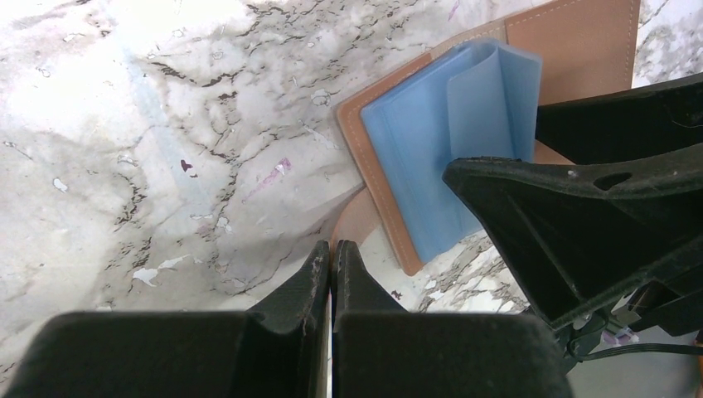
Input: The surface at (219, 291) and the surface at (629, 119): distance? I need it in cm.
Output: My estimate is 19.6 cm.
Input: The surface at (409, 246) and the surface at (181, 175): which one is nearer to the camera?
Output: The surface at (181, 175), by the look of it.
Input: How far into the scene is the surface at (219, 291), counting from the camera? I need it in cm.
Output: I'd say 15.7 cm.
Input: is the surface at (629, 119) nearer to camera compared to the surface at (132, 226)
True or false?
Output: False.
